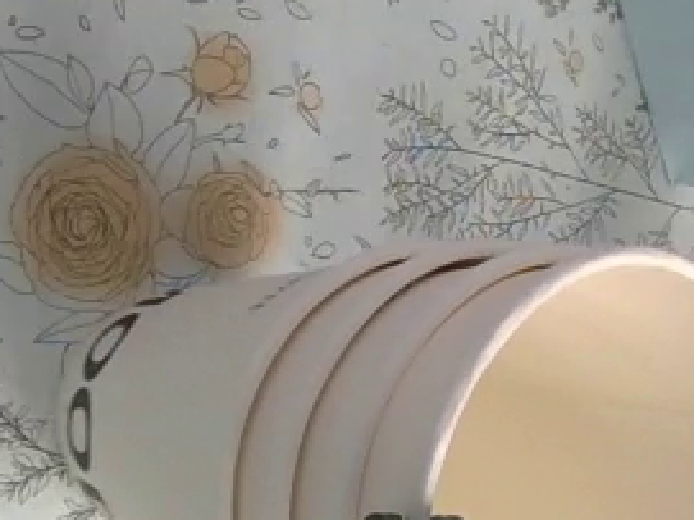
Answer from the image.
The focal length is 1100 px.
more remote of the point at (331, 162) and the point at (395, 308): the point at (331, 162)
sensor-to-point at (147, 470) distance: 22 centimetres
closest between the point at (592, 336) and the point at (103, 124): the point at (592, 336)
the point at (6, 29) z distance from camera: 27 centimetres
